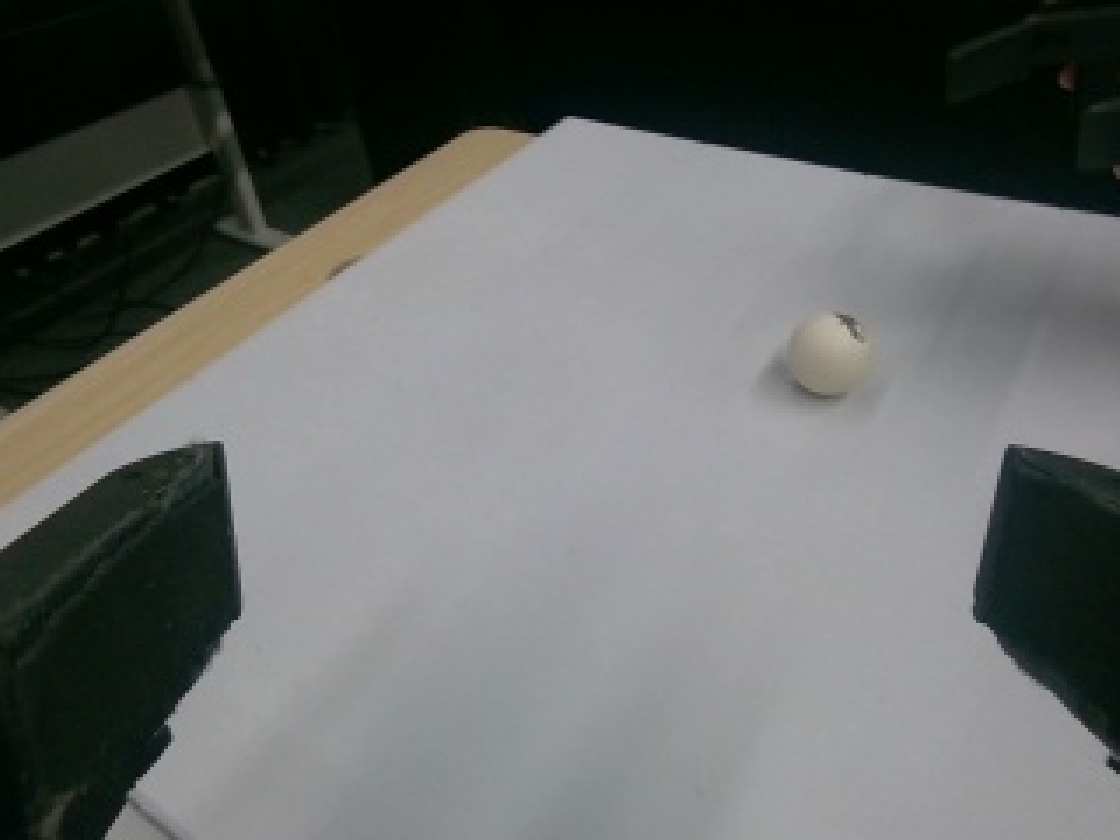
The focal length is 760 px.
[request] Does the white ping-pong ball fit in 2 cm of space side to side? True or false?
[reply] False
[request] Depth to the white ping-pong ball, please.
[reply] Close to 35.4 cm.
